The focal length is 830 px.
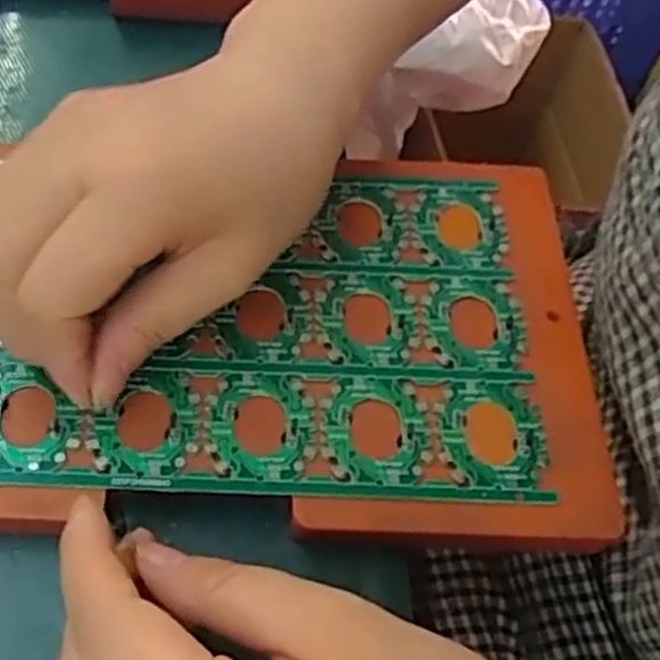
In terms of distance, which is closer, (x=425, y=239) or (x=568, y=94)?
(x=425, y=239)

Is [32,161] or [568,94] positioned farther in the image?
[568,94]

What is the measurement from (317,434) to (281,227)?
0.061 metres

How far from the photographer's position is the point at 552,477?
0.813ft

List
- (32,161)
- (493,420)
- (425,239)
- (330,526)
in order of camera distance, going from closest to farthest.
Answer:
1. (32,161)
2. (330,526)
3. (493,420)
4. (425,239)

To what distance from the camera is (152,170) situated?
20.0cm

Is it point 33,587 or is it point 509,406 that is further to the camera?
point 509,406

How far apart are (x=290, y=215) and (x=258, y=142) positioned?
0.086 ft

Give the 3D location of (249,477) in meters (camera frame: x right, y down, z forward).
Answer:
(-0.024, 0.043, 0.233)

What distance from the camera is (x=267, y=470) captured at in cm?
23.5

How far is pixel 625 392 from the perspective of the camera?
0.232 m

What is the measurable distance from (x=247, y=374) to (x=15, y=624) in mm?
98

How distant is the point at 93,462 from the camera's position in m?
0.228

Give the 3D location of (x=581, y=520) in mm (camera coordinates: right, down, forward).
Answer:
(69, 54, 241)

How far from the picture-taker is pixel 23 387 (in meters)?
0.236

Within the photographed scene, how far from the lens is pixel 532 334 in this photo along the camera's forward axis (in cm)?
27.6

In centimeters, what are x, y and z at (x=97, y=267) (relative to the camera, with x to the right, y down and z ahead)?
(-5.8, -1.5, 20.1)

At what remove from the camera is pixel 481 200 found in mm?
303

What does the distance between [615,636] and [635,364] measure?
11.5 centimetres

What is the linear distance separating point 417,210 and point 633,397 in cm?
10.4

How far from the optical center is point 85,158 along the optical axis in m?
0.202

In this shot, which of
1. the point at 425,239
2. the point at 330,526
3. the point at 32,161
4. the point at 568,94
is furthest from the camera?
the point at 568,94

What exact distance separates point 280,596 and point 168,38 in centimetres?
26.0
